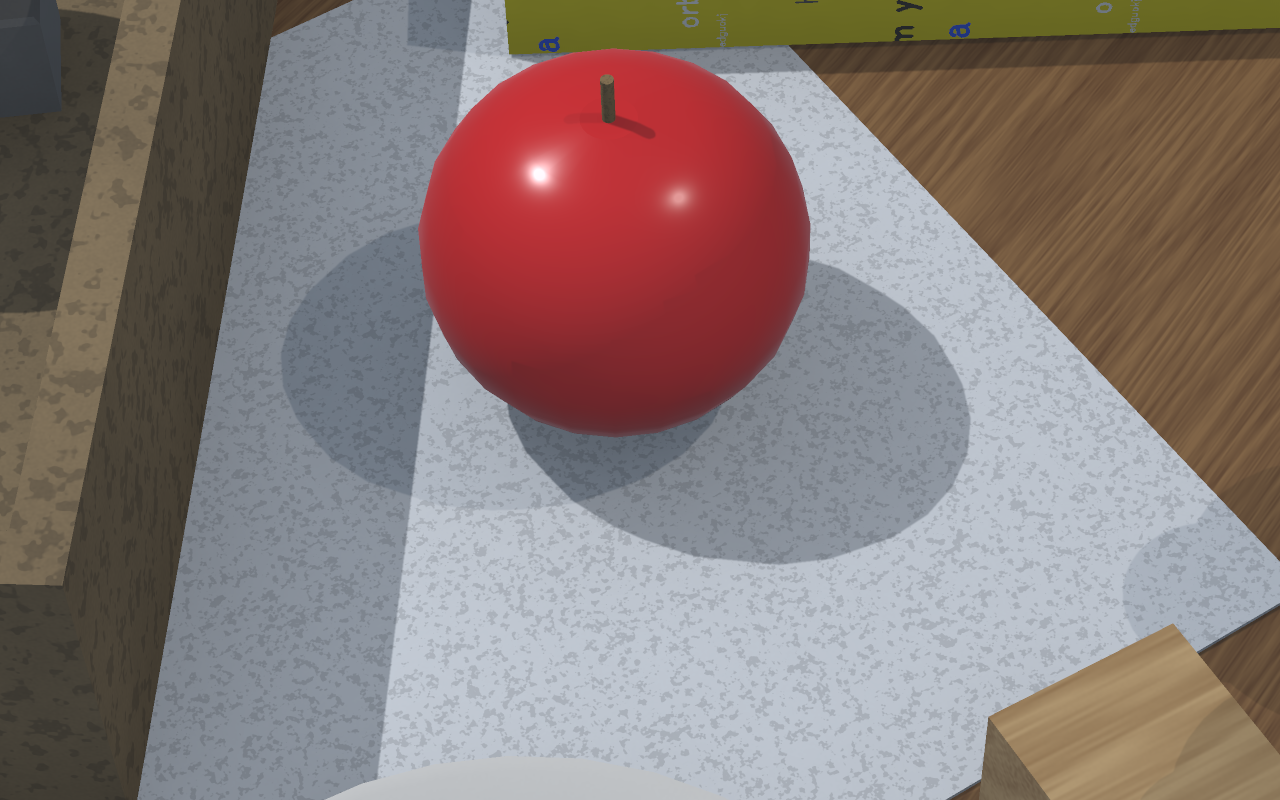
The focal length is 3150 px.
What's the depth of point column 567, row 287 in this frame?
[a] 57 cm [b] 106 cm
a

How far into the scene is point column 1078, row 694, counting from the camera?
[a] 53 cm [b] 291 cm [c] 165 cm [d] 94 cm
a

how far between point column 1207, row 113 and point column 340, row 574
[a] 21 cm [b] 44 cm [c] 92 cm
a

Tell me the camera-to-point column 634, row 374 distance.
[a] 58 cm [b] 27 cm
a

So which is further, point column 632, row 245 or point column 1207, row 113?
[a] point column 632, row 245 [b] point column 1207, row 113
b

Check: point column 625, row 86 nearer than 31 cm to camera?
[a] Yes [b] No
b

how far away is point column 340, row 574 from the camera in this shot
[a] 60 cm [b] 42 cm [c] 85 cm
a

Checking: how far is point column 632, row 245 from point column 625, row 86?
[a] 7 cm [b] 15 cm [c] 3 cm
c

